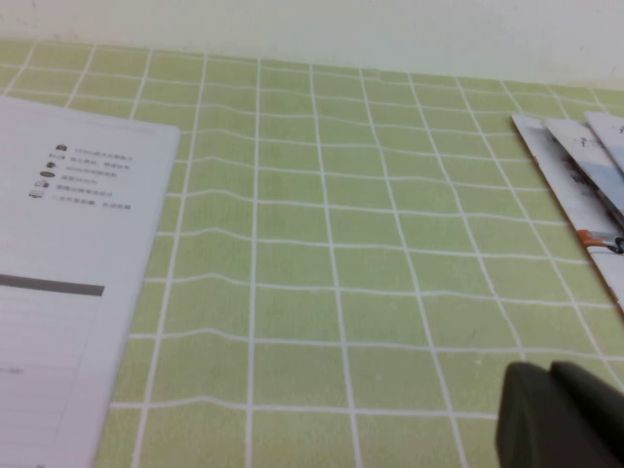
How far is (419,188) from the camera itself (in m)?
0.443

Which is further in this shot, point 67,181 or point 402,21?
point 402,21

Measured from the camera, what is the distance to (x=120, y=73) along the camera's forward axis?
500mm

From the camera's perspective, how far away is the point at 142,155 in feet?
1.380

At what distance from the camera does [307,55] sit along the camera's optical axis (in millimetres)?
571

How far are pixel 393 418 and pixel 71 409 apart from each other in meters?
0.152

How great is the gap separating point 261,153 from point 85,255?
159mm

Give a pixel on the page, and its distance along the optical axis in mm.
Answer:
[74, 253], 340 mm

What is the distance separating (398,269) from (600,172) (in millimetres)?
216

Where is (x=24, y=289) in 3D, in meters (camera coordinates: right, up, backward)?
(-0.151, -0.022, -0.316)

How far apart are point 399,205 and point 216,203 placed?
0.425 ft

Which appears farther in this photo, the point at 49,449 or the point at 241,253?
the point at 241,253

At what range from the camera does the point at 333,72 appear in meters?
0.562

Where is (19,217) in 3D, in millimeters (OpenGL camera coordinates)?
(-172, 17, -353)

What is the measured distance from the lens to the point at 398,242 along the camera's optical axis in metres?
0.394

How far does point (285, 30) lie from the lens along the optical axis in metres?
0.551

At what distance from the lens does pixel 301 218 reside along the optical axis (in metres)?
0.396

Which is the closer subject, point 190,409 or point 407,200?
point 190,409
